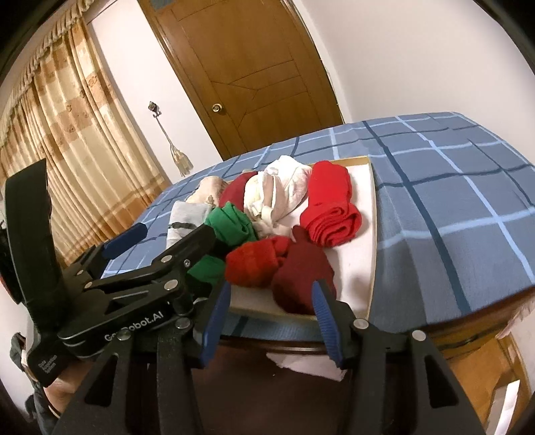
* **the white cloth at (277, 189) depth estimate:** 26.9 centimetres.
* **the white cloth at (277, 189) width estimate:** 7.8 centimetres.
